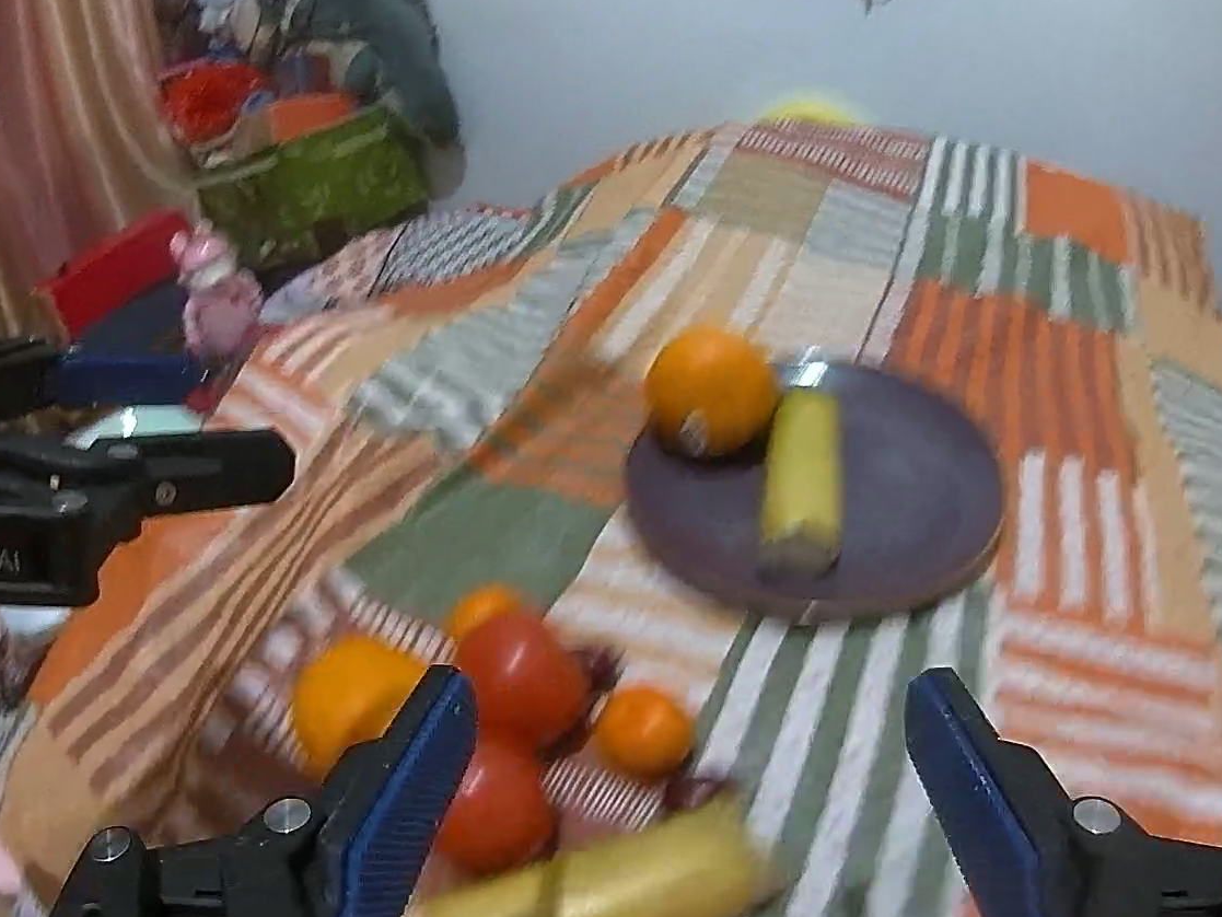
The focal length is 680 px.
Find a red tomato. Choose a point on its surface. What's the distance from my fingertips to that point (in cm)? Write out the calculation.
Where the fingertips would meet: pixel (692, 696), depth: about 12.9 cm
Red tomato: pixel (533, 689), depth: about 21.5 cm
Ahead = object depth - fingertip depth = 21.5 - 12.9 = 8.6 cm
Right of the fingertips: about -5.2 cm
Down from the fingertips: about 2.3 cm
Total distance = sqrt(ahead^2 + right^2 + down^2) = sqrt(8.6^2 + (-5.2)^2 + 2.3^2) = 10.3 cm
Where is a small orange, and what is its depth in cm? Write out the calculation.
Pixel: (709, 383)
Edges: (648, 410), (771, 369)
Apparent size = sqrt((771 - 648)^2 + (410 - 369)^2) = 130 px
Real size: about 6.5 cm
Depth = focal length * real size / apparent size = 680 * 6.5 / 130 = 34.0 cm
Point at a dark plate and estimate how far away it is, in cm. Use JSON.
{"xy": [916, 467], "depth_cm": 33.8}
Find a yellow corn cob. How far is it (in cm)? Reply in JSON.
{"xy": [575, 916], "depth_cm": 16.0}
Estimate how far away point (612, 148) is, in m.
1.39
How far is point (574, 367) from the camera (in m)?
0.41
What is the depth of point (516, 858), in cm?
19.0
